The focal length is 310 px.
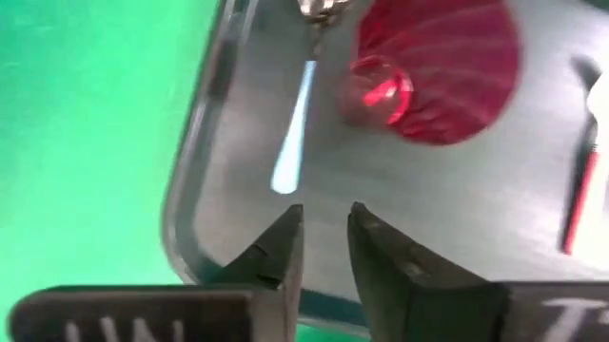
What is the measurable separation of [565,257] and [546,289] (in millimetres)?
331

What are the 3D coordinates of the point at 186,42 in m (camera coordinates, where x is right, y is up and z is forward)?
(-0.094, 0.104, 0.250)

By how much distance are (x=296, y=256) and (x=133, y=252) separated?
0.230m

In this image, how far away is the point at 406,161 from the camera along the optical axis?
0.263 meters

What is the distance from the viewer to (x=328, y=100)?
257 mm

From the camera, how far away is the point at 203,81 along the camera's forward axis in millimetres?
239

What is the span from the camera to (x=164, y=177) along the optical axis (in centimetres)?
25.3

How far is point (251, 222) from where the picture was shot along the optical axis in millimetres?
258

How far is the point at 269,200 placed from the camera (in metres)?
0.257

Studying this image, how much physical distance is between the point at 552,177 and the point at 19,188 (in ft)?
1.478

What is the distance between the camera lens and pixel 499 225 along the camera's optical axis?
10.74 inches

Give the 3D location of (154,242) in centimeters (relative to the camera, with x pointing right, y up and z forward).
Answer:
(-12.3, -6.0, 25.6)

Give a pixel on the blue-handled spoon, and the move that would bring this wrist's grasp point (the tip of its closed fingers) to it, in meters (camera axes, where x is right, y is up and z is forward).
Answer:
[293,133], offset (-0.018, 0.049, 0.147)

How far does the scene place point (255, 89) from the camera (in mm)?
253

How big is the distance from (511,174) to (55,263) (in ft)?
1.295
